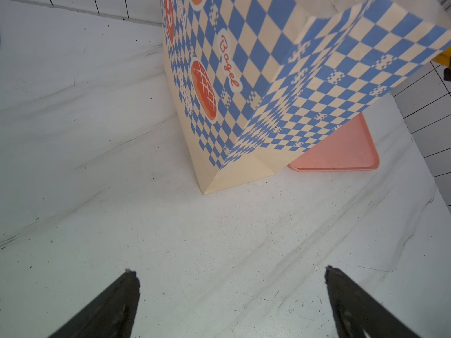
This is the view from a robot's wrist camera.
To be level with the paper bag at pixel column 273, row 72, the gripper must still advance 0.051 m.
Compared with the jaws, the paper bag at pixel column 273, row 72 is off to the right.
